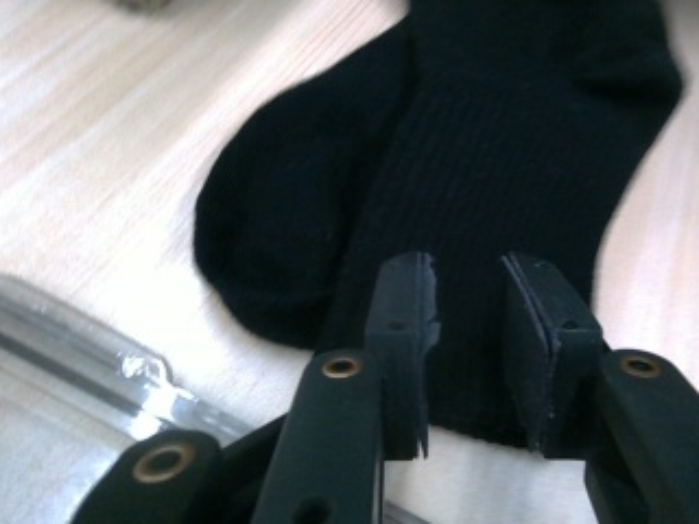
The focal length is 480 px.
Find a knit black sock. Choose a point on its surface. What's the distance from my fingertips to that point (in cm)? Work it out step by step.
Where the fingertips would meet: at (460, 293), depth ~ 11.4 cm
Knit black sock: at (278, 199), depth ~ 10.0 cm
Forward = object depth - fingertip depth = 10.0 - 11.4 = -1.4 cm
Right of the fingertips ~ -3.9 cm
Down from the fingertips ~ -2.1 cm
Distance = sqrt(forward**2 + right**2 + down**2) = sqrt((-1.4)**2 + (-3.9)**2 + (-2.1)**2) = 4.6 cm
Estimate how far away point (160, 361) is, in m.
0.099
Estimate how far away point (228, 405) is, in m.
0.101
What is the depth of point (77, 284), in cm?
10.2
